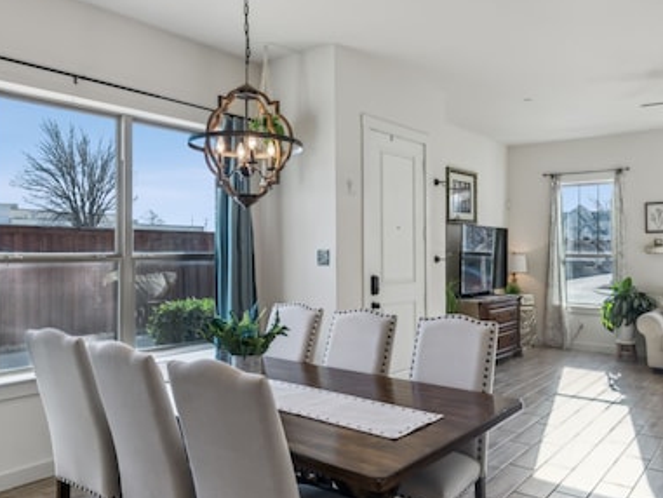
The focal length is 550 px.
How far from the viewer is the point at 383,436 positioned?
5.99 feet

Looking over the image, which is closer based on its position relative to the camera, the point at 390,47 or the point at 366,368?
the point at 366,368

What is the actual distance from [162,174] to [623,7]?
3.29 m

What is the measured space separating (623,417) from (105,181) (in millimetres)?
4272

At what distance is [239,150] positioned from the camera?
8.64 feet

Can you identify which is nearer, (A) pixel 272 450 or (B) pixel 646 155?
(A) pixel 272 450

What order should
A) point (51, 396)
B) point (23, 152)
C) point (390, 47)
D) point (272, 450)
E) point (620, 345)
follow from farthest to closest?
point (620, 345) → point (390, 47) → point (23, 152) → point (51, 396) → point (272, 450)

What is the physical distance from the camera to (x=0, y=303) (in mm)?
3335

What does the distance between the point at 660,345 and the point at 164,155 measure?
5323mm

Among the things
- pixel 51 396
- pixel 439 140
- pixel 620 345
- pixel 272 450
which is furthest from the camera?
pixel 620 345

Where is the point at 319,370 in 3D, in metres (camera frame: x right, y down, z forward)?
(-0.06, 0.63, 2.86)

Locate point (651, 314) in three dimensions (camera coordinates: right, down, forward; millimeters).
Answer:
(3553, 725, 5871)

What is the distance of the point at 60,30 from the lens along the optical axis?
344 centimetres

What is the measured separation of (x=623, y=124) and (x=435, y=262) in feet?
10.7

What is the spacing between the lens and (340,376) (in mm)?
2692

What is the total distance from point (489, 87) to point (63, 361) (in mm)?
4326

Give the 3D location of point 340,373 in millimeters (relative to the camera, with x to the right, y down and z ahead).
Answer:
(50, 629, 2777)

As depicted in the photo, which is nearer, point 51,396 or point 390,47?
point 51,396

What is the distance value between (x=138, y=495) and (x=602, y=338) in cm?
657

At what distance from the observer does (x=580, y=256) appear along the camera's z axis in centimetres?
729

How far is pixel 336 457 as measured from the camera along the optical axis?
1658mm

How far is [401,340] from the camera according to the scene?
15.0 ft

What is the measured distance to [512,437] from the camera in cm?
382
